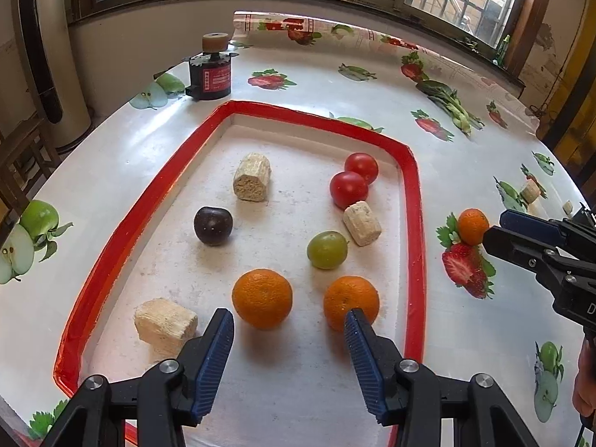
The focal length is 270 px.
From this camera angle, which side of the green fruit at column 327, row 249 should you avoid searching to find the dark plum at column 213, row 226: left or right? right
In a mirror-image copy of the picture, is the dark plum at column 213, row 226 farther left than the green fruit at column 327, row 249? no
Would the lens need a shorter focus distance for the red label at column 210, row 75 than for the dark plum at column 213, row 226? no
